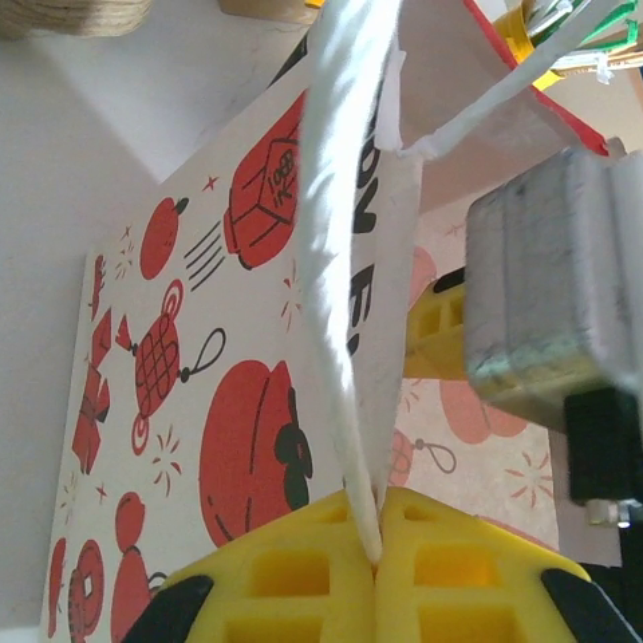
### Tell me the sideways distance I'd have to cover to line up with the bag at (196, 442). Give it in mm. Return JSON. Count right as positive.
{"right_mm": -56}

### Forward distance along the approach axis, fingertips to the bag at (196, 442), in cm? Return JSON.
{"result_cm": 6.4}

